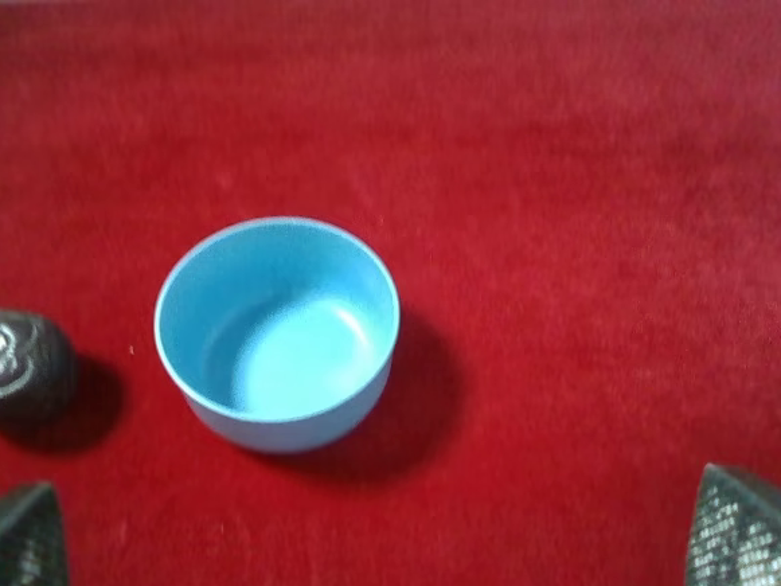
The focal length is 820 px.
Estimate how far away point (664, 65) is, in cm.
55.1
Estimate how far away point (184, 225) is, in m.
0.481
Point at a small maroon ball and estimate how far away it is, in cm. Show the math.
Location: (10, 368)
Endpoints: (10, 311), (10, 424)
Apparent size = 424 - 311 = 113 px
Real size ~ 5.3 cm
Depth = focal length * real size / apparent size = 820 * 5.3 / 113 = 38.5 cm
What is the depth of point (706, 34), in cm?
56.8
